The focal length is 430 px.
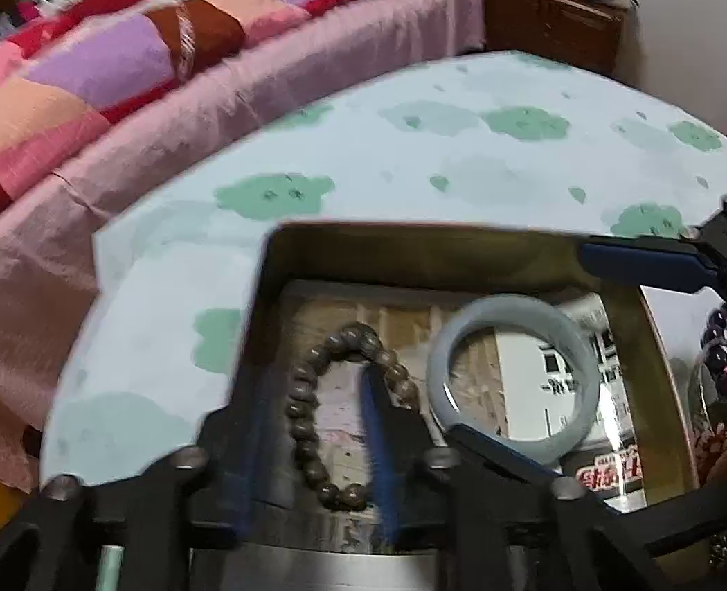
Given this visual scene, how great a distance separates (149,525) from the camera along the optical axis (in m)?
0.060

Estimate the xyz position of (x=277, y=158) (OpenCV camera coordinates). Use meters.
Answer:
(-0.052, -0.084, 0.250)

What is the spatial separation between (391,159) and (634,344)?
173mm

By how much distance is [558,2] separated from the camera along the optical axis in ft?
3.536

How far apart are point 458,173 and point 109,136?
1.909 ft

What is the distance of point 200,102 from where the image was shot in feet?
2.113

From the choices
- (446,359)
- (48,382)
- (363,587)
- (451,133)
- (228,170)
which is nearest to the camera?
(363,587)

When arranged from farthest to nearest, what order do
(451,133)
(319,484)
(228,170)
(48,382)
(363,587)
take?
(48,382) → (451,133) → (228,170) → (319,484) → (363,587)

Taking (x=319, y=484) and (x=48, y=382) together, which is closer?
(x=319, y=484)

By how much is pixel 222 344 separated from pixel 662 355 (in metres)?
0.172

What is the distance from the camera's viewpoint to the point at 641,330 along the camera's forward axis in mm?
138

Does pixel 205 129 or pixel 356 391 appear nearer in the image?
pixel 356 391

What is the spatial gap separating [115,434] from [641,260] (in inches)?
8.23

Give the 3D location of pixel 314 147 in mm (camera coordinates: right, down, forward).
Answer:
(-30, -93, 257)

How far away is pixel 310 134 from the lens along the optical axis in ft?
0.869

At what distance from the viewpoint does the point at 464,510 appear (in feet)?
0.233

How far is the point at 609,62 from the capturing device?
1.110 meters

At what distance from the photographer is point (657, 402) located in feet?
0.405

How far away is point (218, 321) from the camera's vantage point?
17.9 cm

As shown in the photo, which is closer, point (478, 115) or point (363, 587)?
point (363, 587)

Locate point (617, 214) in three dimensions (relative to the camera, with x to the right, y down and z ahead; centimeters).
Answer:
(15.8, -4.6, 22.6)

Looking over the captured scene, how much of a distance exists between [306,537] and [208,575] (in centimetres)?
3.6

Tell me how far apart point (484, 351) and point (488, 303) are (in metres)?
0.021
